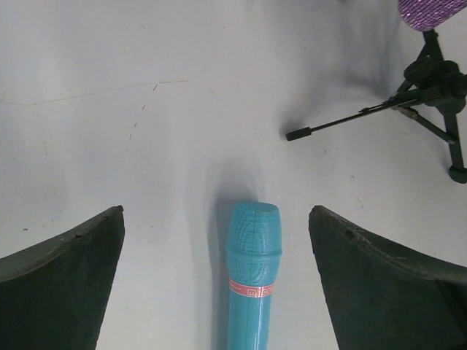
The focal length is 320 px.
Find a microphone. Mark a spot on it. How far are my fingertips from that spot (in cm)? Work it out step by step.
Where the fingertips would meet: at (216, 215), depth ≈ 14.9 cm
Microphone: at (255, 230), depth ≈ 23.7 cm
Ahead = object depth - fingertip depth = 23.7 - 14.9 = 8.8 cm
Right of the fingertips ≈ 2.8 cm
Down from the fingertips ≈ 2.2 cm
Total distance = √(ahead² + right² + down²) = √(8.8² + 2.8² + 2.2²) = 9.5 cm
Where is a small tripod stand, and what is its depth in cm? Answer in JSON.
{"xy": [444, 85], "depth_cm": 23.5}
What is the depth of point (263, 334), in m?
0.255
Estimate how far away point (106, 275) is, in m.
0.125
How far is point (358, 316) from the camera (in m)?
0.098
